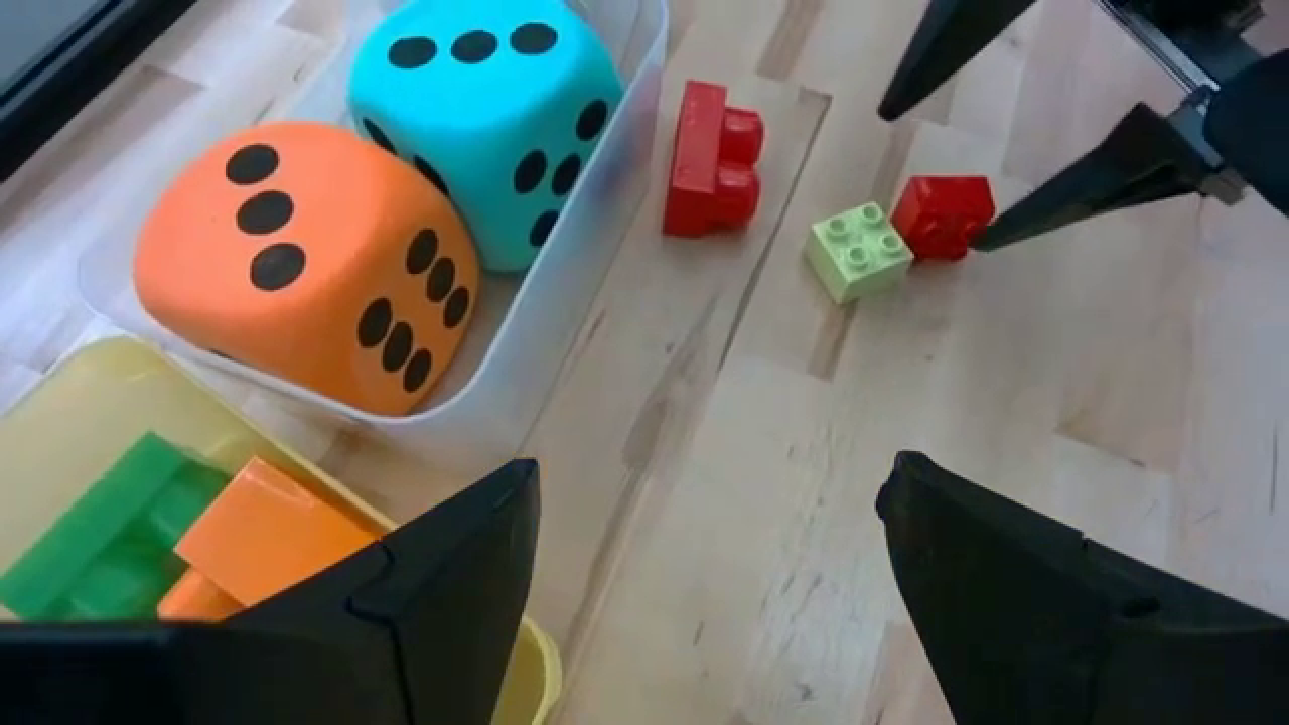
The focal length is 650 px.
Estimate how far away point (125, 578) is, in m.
0.207
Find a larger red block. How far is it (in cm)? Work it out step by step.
Position in the image: (713, 188)
Edges: (674, 156), (752, 167)
Size in pixels = sqrt((752 - 674)^2 + (167 - 156)^2) = 79 px
Physical size: about 3.5 cm
Distance from the camera = focal length * physical size / size in pixels = 650 * 3.5 / 79 = 28.8 cm
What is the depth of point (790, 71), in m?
0.341
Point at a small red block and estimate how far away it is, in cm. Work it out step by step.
Position in the image: (941, 218)
Edges: (941, 177), (944, 259)
Size in pixels = sqrt((944 - 941)^2 + (259 - 177)^2) = 82 px
Physical size: about 3.5 cm
Distance from the camera = focal length * physical size / size in pixels = 650 * 3.5 / 82 = 27.7 cm
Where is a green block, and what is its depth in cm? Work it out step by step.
Position in the image: (856, 250)
Edges: (818, 274), (895, 230)
Size in pixels = sqrt((895 - 818)^2 + (274 - 230)^2) = 89 px
Physical size: about 3.5 cm
Distance from the camera = focal length * physical size / size in pixels = 650 * 3.5 / 89 = 25.6 cm
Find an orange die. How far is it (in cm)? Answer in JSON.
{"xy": [307, 264], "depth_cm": 19.2}
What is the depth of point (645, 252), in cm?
29.4
